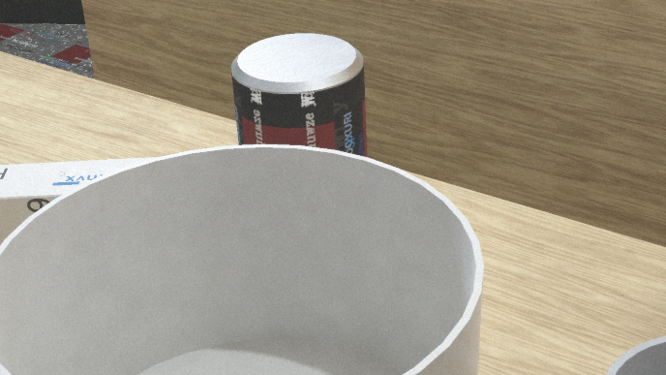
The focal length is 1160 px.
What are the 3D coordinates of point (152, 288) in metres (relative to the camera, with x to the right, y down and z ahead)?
(-0.088, 0.049, 0.564)

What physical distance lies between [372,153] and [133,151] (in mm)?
335

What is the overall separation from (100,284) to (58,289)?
2.6 cm

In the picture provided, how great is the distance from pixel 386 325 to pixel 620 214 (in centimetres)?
43.7

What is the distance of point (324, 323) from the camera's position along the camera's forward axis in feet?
1.918

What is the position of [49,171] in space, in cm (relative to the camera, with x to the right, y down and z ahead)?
(-16.4, -1.0, 67.1)

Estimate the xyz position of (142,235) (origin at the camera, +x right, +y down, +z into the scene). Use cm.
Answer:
(-9.0, 2.3, 54.9)

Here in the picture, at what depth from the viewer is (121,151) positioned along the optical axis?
0.790 meters

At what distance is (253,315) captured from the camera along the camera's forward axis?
58.9cm

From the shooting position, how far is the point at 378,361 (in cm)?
57.7

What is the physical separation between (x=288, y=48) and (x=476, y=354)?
26.2 cm

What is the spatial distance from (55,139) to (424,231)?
38.3cm

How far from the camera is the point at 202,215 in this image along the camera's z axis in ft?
1.829

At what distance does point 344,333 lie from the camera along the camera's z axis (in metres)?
0.583

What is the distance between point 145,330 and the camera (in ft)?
1.875

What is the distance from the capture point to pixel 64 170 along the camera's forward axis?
671 millimetres

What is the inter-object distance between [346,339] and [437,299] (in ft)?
0.260

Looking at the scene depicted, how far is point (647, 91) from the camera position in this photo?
0.881 metres
